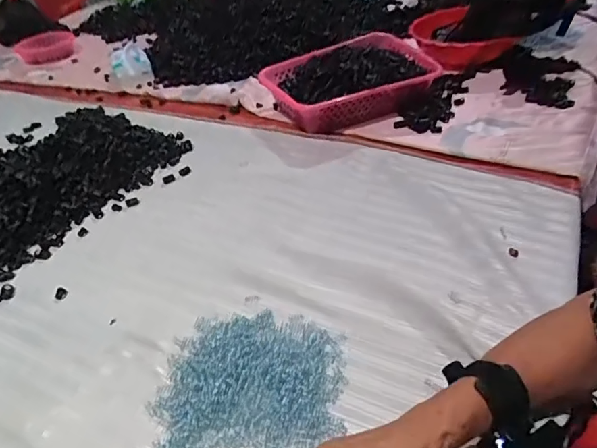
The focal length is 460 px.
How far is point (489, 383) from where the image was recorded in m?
0.352

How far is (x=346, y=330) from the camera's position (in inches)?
19.67

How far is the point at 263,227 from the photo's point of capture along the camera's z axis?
0.648m

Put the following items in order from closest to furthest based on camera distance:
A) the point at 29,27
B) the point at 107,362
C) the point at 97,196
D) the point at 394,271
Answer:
the point at 107,362 → the point at 394,271 → the point at 97,196 → the point at 29,27

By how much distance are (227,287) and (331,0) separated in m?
1.080

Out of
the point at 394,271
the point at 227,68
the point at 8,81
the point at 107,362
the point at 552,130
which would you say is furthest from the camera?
the point at 8,81

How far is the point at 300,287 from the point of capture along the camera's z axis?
1.804ft

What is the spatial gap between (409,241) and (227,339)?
0.874 ft

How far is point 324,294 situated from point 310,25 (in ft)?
2.624

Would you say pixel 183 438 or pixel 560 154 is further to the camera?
pixel 560 154

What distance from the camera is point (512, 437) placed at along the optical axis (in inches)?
13.62

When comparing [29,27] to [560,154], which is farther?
[29,27]

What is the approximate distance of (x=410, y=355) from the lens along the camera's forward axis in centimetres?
47.3

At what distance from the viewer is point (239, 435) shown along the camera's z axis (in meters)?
0.414

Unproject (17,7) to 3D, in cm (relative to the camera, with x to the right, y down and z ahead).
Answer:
(-88.4, -68.1, 145.5)

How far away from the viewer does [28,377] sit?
48.8 cm

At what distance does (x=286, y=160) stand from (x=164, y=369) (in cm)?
42.2

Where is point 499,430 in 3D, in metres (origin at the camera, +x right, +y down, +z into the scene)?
(0.151, 0.155, 0.348)

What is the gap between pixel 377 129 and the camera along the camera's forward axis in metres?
0.852

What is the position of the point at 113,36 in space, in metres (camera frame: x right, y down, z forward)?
(-0.588, -0.596, 1.472)

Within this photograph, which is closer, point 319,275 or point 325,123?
point 319,275

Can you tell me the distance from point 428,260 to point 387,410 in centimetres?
21.1

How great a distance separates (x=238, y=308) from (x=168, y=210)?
9.98 inches
